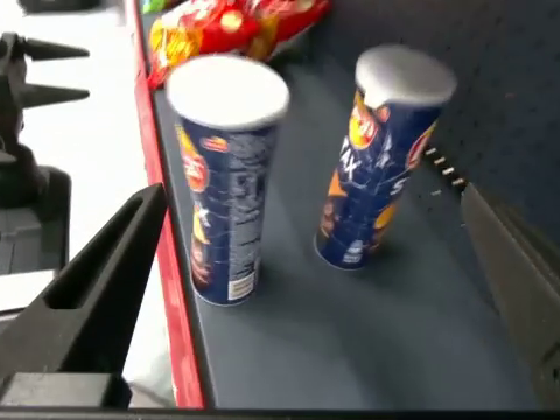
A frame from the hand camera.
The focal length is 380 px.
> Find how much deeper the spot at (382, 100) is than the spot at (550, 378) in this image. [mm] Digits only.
177
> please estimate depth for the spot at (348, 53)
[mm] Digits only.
586
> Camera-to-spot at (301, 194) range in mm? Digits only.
459
